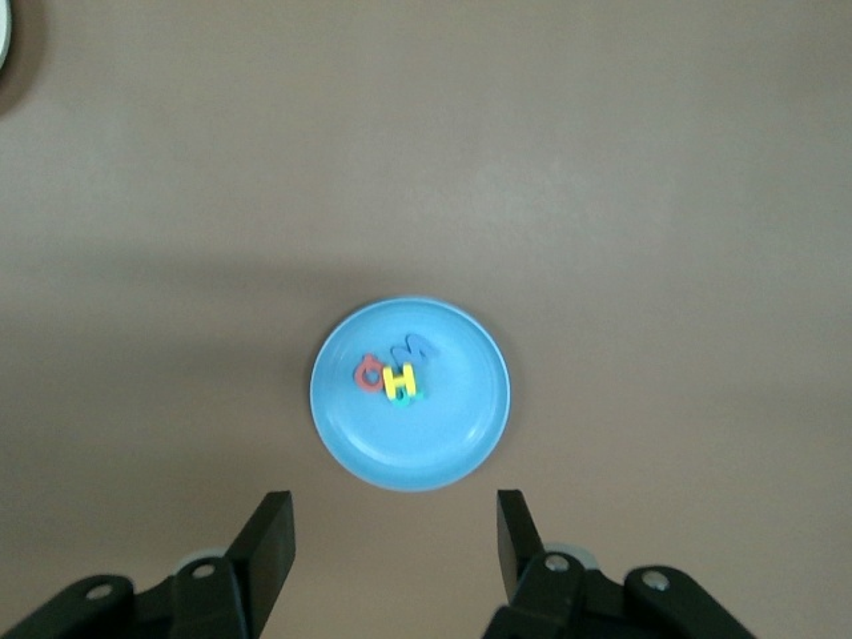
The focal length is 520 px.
Question: Find the true width of the blue plate. Report lengths in cm.
Answer: 19.4 cm.

